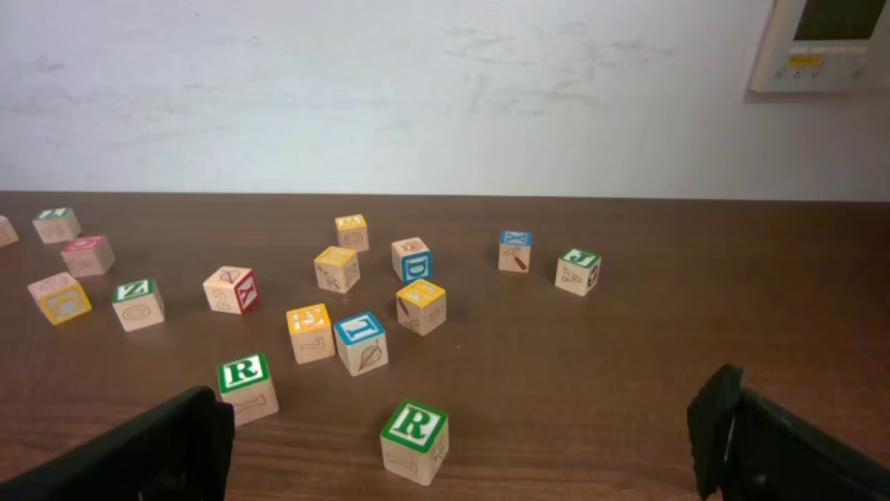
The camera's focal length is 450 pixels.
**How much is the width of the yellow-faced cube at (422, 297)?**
4.1 cm wide.

